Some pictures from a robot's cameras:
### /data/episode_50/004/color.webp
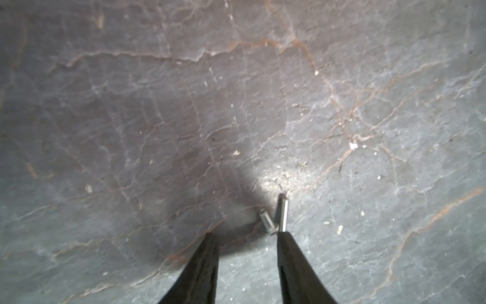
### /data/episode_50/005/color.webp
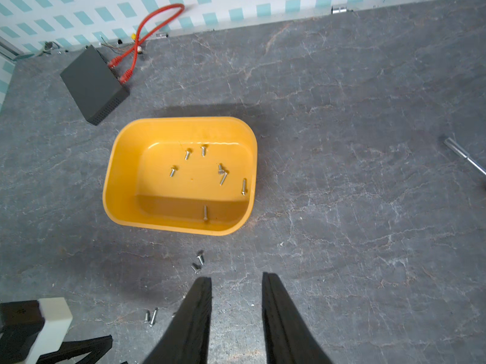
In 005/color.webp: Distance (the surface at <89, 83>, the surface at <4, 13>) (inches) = 11
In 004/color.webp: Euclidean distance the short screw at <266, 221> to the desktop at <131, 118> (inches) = 3
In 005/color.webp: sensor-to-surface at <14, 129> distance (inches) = 19
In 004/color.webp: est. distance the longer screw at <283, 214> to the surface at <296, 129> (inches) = 2
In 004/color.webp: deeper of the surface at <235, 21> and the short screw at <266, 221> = short screw at <266, 221>
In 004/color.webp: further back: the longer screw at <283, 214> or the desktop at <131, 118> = longer screw
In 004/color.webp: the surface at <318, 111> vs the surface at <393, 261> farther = surface at <393, 261>
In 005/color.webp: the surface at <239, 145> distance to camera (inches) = 14
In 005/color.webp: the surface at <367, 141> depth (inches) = 13
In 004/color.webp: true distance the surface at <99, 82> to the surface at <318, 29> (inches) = 4
